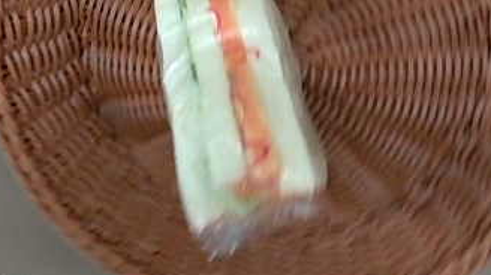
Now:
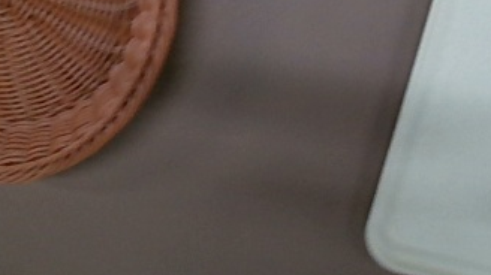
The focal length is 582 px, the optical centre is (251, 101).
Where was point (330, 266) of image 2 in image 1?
out of view
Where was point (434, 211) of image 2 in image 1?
out of view
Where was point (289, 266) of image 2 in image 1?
out of view
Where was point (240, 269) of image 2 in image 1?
out of view
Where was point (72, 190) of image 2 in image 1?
out of view
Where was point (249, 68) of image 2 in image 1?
out of view
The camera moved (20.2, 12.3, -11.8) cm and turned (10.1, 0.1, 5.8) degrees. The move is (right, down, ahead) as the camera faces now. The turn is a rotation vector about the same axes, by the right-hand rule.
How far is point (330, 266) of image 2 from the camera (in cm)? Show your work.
Same point in image 1: out of view, so can't triangulate
Estimated depth ≈ 46.5 cm
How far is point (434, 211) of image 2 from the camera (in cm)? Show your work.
Same point in image 1: out of view, so can't triangulate
Estimated depth ≈ 44.3 cm
